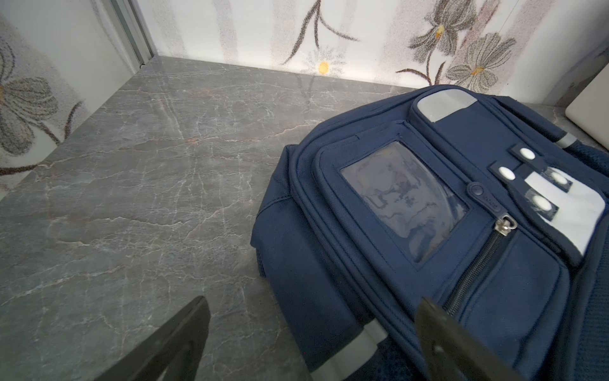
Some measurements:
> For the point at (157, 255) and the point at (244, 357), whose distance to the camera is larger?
point at (157, 255)
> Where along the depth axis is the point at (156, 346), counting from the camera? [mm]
57
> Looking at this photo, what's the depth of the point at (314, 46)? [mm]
380
